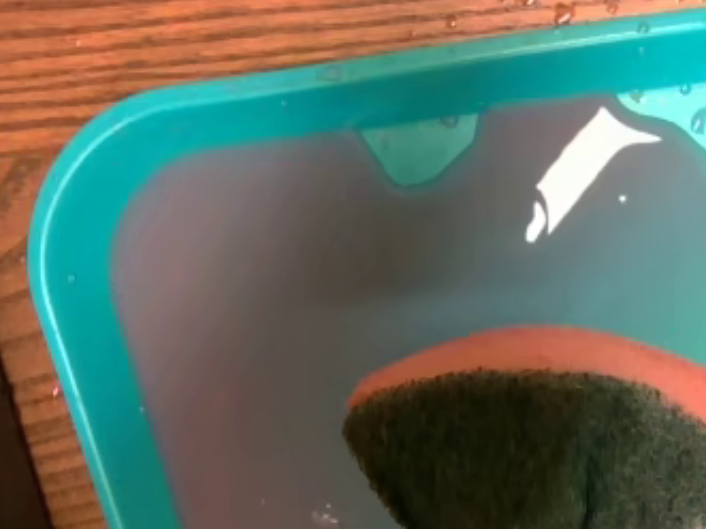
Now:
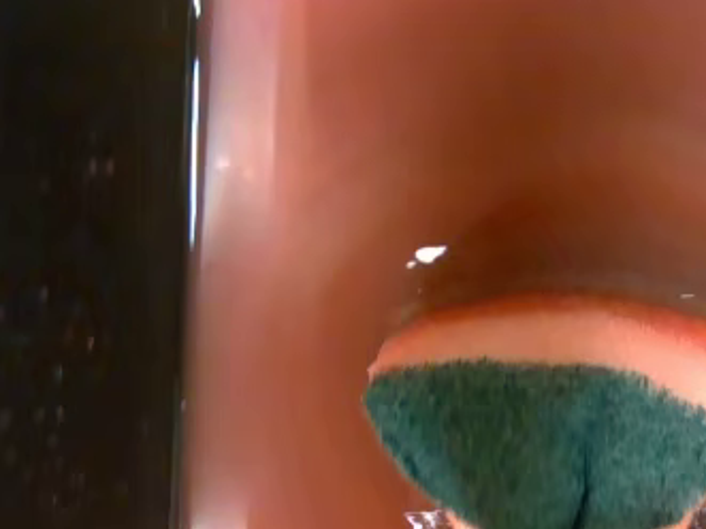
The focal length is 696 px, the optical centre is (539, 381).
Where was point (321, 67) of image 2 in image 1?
out of view
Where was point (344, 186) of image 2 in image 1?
out of view
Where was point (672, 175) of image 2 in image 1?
out of view
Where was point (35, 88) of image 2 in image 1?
out of view
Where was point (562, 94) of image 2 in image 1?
out of view
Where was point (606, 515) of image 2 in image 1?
moved
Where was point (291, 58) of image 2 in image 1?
out of view
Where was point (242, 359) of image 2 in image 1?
out of view
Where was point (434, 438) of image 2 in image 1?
moved
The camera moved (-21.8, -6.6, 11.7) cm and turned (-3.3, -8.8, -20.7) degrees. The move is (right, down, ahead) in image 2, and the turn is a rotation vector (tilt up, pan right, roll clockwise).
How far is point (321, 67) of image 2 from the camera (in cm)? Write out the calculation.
Match in image 1: out of view, so can't triangulate
Depth ≈ 10.4 cm
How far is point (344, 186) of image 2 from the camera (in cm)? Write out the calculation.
Match in image 1: out of view, so can't triangulate
Depth ≈ 10.9 cm
